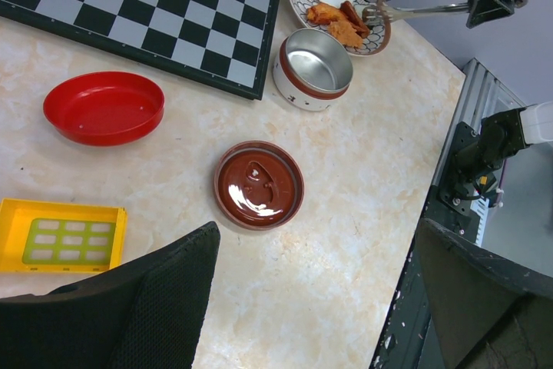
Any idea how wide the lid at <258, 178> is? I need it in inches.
It measures about 4.5 in.
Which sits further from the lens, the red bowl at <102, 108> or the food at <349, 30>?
The food is farther.
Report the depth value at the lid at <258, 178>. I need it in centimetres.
Its depth is about 43.2 cm.
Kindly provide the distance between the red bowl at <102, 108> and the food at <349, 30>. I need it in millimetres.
Straight line: 388 mm.
